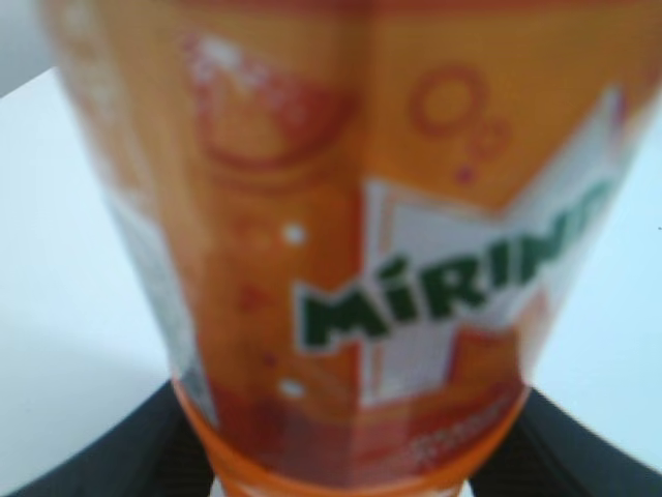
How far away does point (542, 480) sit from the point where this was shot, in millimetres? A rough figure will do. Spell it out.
ninety-nine millimetres
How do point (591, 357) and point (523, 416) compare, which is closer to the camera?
point (523, 416)
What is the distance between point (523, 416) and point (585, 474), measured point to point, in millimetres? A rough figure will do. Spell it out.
twenty-two millimetres
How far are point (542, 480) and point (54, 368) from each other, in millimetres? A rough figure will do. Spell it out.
one hundred fifty-three millimetres
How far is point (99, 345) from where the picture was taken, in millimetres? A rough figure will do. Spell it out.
one hundred eighty millimetres
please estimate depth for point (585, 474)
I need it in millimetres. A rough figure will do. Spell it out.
eighty-five millimetres
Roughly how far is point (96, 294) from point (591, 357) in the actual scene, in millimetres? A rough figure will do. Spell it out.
one hundred ninety-one millimetres
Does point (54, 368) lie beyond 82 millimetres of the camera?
yes
